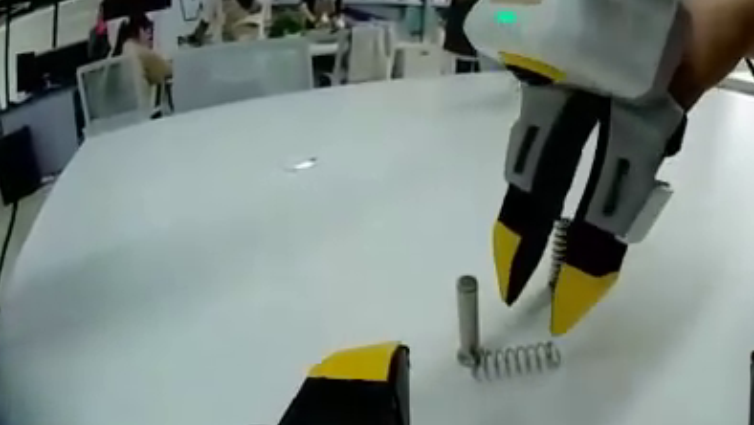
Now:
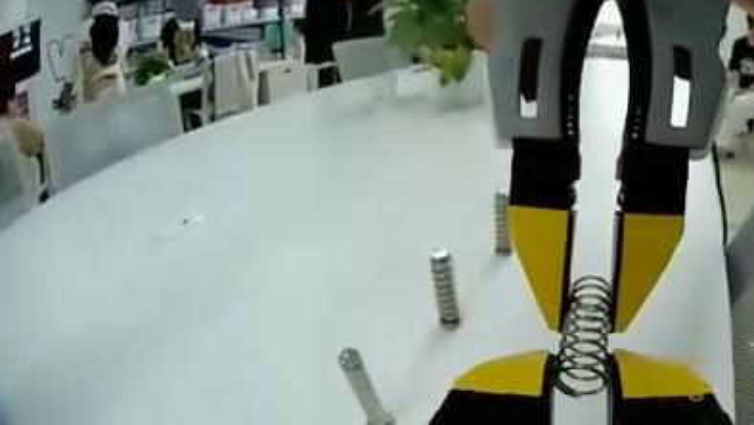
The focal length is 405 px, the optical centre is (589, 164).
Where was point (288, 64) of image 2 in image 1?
[425, 47]
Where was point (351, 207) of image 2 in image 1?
[478, 180]
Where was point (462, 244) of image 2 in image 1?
hidden
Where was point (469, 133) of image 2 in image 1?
hidden
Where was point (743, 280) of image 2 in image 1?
out of view
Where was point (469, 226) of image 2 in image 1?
hidden
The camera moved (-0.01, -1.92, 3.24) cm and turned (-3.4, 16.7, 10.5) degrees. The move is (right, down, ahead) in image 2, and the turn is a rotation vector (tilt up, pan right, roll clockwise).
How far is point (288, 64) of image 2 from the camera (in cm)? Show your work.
In image 1: (425, 47)
Lens distortion: too large to triangulate
Depth by eye ~ 231.9 cm
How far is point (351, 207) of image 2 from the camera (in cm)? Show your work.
In image 1: (478, 180)
Lens distortion: too large to triangulate
Depth by eye ~ 39.0 cm
